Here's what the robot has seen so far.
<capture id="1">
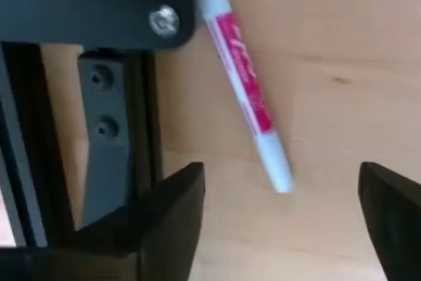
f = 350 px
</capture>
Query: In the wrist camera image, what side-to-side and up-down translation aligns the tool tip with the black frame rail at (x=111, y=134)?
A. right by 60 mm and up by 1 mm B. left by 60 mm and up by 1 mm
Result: B
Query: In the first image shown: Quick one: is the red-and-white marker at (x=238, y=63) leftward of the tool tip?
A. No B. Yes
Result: B
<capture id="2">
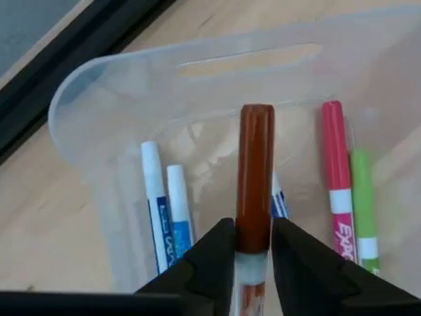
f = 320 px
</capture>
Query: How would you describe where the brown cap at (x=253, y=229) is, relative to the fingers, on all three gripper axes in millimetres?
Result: right by 1 mm, up by 7 mm and back by 9 mm
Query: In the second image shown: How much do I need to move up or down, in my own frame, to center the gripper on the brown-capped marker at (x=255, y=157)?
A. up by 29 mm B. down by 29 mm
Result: A
